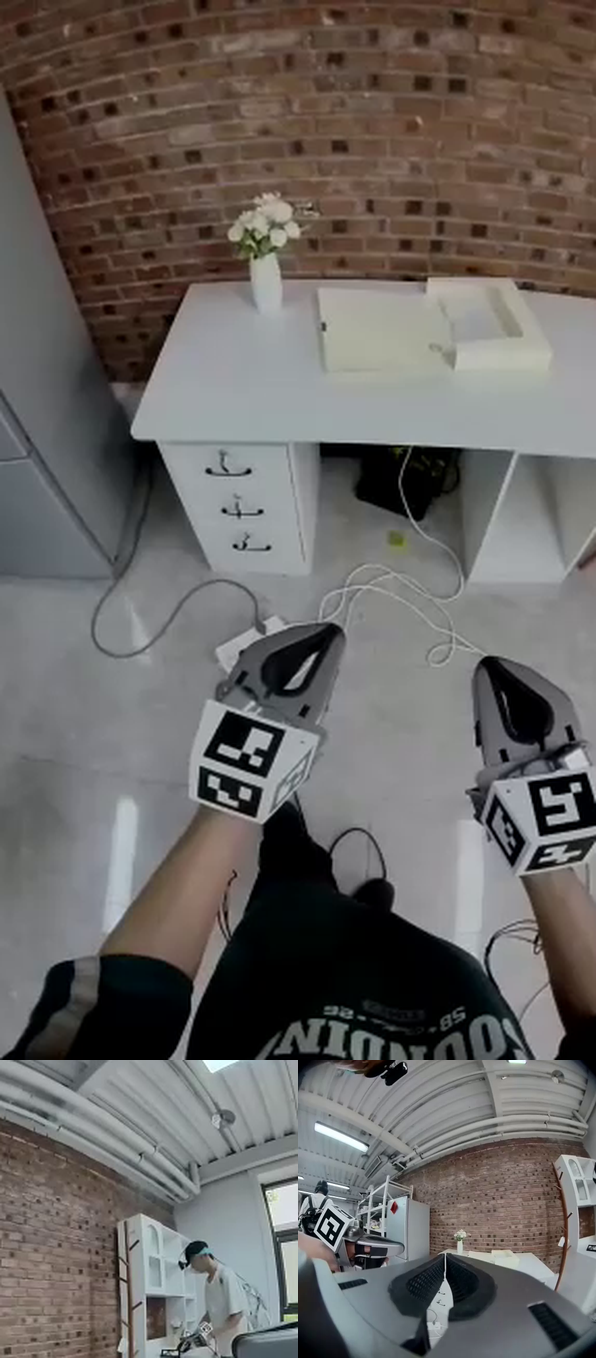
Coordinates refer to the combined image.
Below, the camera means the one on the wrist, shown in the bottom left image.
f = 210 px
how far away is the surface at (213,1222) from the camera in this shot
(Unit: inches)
109.3 in

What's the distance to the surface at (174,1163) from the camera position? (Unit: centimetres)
281.2 cm

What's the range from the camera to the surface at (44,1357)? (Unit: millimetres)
944 mm

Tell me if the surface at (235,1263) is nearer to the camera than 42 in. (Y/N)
N

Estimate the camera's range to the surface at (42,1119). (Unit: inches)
58.3 in

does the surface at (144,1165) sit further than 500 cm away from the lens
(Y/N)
N

